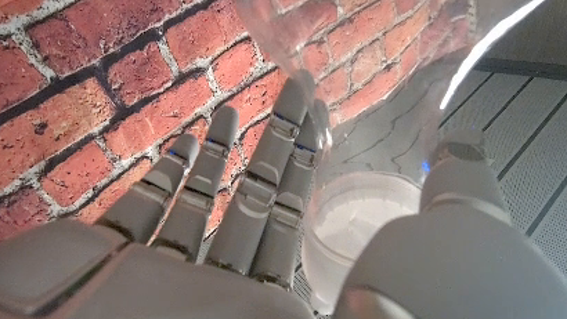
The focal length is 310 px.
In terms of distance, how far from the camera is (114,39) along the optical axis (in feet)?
1.34

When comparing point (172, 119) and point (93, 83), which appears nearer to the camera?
point (93, 83)

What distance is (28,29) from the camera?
35.3cm

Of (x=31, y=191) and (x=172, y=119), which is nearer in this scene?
(x=31, y=191)

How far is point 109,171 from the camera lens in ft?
1.48

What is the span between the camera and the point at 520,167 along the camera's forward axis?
57.14 inches

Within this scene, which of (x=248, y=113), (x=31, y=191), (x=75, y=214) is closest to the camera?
(x=31, y=191)

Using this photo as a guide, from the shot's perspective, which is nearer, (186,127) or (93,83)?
(93,83)

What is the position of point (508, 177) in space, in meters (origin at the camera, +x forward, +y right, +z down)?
(1.434, 0.992, 0.082)

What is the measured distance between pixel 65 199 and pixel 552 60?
2.27 metres

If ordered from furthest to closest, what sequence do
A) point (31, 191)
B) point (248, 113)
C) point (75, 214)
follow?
1. point (248, 113)
2. point (75, 214)
3. point (31, 191)

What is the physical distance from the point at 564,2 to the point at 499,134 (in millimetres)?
630

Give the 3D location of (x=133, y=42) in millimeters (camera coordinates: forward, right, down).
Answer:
(424, -206, -147)

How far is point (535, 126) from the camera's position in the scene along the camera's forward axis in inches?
63.09

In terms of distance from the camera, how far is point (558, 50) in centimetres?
175.1

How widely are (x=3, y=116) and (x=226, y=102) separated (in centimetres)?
30.5

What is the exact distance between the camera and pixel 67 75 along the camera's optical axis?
1.261 ft

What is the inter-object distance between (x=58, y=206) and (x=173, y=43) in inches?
10.76

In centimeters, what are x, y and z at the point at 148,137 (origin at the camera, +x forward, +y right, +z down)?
(47.4, -21.2, -3.1)

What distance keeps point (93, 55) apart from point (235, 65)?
0.699 feet

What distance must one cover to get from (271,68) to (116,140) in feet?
0.94

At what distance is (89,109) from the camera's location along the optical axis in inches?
16.15

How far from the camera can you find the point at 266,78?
573mm
